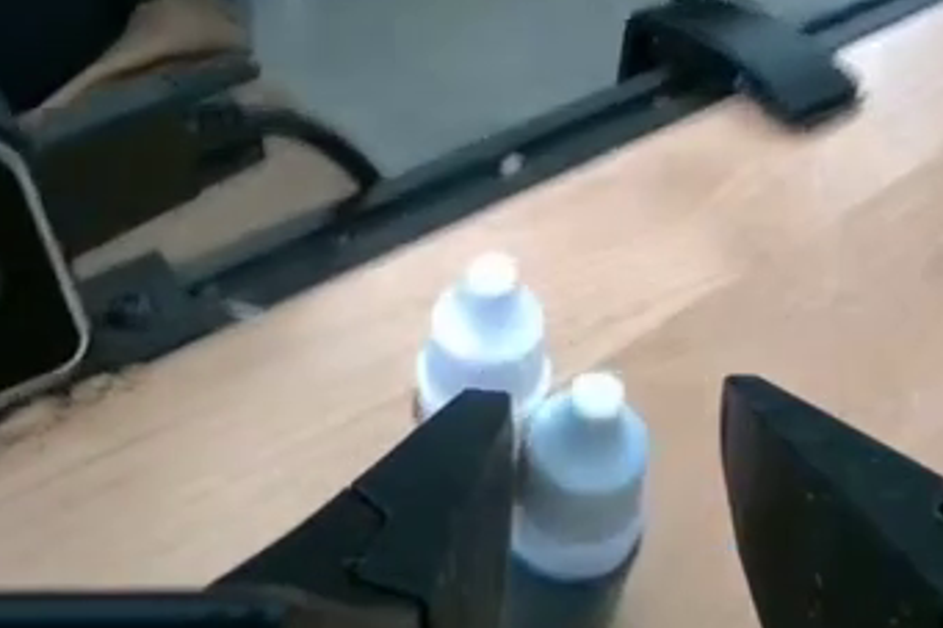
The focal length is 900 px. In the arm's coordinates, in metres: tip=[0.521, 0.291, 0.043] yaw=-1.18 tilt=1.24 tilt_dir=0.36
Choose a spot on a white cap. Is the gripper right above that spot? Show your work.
White cap: pixel (579, 515)
Spot straight below the gripper: (579, 567)
Error right in the image ≈ -0.005 m
Error up in the image ≈ -0.014 m (measured in the arm's xy plane; from this camera angle, the point appears above the landing spot)
Image right, in the arm's axes = (cos(yaw), sin(yaw)) = (cos(-1.18), sin(-1.18)) = (0.381, -0.925)
Image up, in the arm's axes = (-sin(yaw), cos(yaw)) = (0.925, 0.381)
Move = error right × image right + error up × image up = -0.005 × (0.381, -0.925) + (-0.014) × (0.925, 0.381) = (-0.015, -0.001) m
New position = tip + move = (0.521, 0.291) + (-0.015, -0.001) = (0.506, 0.290) m
Length of the move = √((-0.015)² + (-0.001)²) = 0.015 m
Lined up (within 0.02 m)? 0.015 < 0.02, so yes
